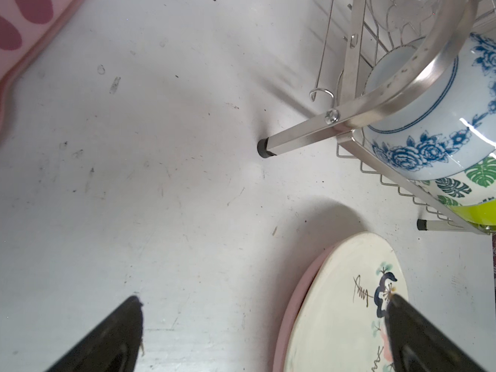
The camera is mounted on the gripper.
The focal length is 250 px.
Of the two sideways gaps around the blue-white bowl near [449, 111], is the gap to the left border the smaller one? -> No
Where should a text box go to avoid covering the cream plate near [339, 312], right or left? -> Left
